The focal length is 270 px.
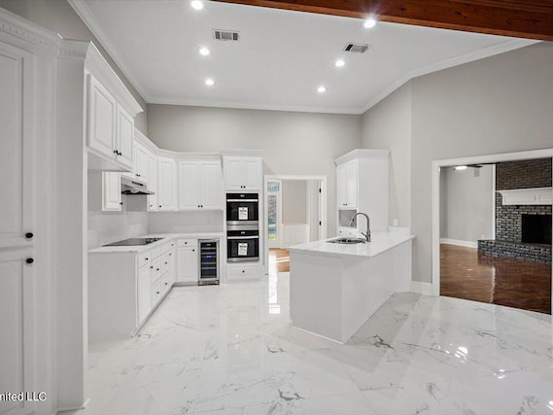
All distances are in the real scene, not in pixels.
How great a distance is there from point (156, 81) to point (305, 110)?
2943 mm

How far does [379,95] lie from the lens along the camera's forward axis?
204 inches

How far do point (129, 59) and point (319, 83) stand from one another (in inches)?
118

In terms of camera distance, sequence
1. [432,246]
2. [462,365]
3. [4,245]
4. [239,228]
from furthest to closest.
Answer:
[239,228]
[432,246]
[462,365]
[4,245]

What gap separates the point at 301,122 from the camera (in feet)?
19.0

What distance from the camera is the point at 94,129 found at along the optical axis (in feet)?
6.61

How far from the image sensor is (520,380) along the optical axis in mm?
2119

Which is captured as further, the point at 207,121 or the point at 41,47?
the point at 207,121

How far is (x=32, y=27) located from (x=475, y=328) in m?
4.65

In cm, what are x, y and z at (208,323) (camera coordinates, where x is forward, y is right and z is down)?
(318, -82, 138)

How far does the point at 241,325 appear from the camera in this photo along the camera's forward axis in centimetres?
313

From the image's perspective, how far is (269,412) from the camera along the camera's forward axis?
177 cm

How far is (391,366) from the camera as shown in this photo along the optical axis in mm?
2287

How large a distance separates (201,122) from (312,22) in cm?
300

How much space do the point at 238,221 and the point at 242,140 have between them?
5.76 feet

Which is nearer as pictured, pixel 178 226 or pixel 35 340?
pixel 35 340

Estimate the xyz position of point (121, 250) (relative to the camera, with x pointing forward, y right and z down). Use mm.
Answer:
(2820, -1649, 456)

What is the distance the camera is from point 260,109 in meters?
5.62

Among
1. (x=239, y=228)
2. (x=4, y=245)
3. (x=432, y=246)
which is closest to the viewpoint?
(x=4, y=245)

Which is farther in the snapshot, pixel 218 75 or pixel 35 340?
pixel 218 75

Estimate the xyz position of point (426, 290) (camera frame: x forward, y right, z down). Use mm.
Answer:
(4213, 2332, 1290)

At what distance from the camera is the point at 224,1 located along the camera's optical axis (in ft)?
7.75

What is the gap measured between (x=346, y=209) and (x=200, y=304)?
3.22 m
